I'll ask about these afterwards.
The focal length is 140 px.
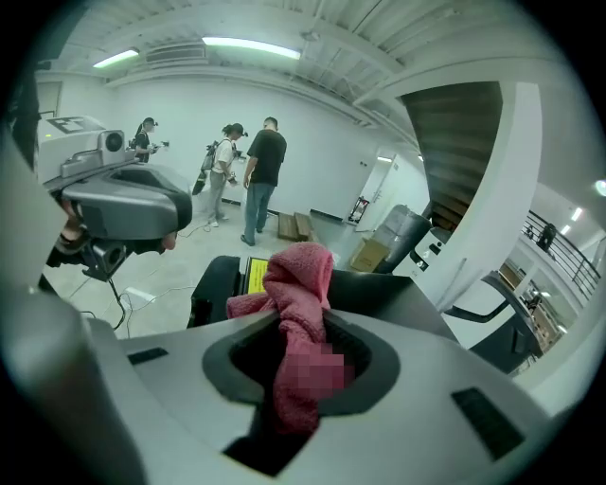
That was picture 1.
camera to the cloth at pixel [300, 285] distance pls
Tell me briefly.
I'd say 0.10m.
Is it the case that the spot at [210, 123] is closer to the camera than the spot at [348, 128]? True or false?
True
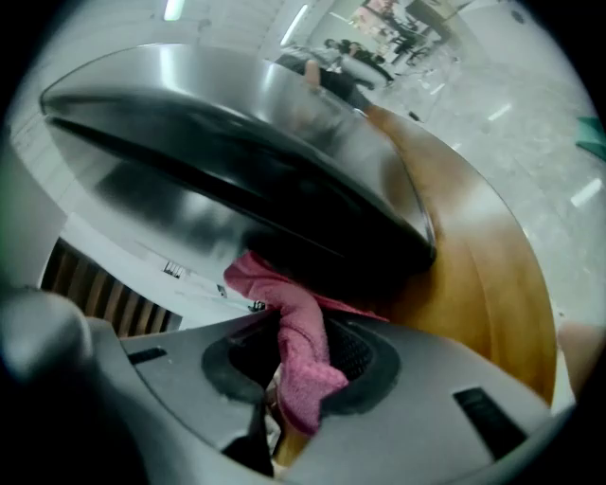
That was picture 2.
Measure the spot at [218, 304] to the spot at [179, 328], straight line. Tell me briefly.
It's about 0.68m.
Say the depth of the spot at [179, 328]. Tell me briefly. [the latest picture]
Close to 1.10m.
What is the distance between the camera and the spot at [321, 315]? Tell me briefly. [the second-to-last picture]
It's 0.09m away.
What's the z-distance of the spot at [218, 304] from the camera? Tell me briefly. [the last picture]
Around 1.09m.
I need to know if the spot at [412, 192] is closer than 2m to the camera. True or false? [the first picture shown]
False
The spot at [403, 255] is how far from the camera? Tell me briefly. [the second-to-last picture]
Roughly 1.89m.
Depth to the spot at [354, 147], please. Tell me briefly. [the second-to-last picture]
Close to 2.66m.
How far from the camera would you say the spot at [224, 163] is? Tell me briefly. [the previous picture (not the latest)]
I'd say 1.71m.
